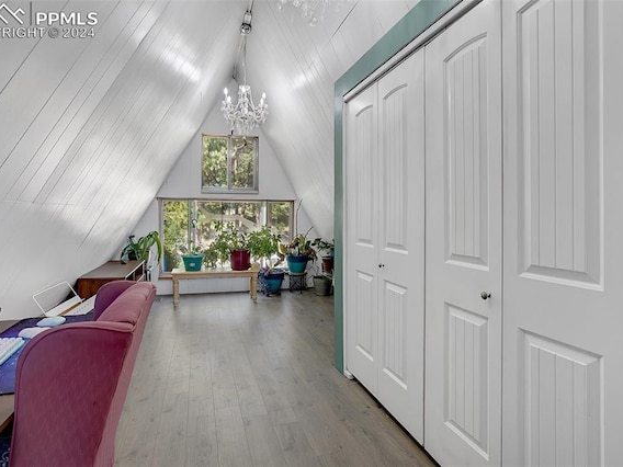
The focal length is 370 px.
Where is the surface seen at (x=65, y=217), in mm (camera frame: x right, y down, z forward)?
(-1838, -118, 2752)

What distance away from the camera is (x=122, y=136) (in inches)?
112

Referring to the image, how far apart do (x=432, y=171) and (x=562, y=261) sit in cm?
76

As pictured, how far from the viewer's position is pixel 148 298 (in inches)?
51.8

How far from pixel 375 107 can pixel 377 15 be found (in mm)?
528

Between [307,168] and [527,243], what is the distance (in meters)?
3.77

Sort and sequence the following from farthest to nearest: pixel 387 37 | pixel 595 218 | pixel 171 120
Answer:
pixel 171 120 > pixel 387 37 > pixel 595 218

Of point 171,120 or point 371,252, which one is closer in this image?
point 371,252

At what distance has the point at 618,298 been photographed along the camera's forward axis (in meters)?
0.99

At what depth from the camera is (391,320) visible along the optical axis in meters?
2.16

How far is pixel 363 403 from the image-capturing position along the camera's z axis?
91.0 inches

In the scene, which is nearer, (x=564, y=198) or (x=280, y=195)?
(x=564, y=198)

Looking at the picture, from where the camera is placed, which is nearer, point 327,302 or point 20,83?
point 20,83

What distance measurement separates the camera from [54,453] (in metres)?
0.86

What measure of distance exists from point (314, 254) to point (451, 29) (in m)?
4.55

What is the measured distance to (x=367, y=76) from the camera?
2.36 m

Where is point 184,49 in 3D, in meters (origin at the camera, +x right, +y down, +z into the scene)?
(-1.02, -1.48, 2.98)

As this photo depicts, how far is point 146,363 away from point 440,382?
2315 mm

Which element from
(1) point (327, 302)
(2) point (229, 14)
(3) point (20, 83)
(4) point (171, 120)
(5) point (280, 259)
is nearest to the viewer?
(3) point (20, 83)

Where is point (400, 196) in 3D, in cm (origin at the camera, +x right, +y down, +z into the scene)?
(50, -20, 205)

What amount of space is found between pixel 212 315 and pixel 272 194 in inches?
92.0

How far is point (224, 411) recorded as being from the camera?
2.22 metres

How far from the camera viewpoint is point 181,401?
2.34 metres
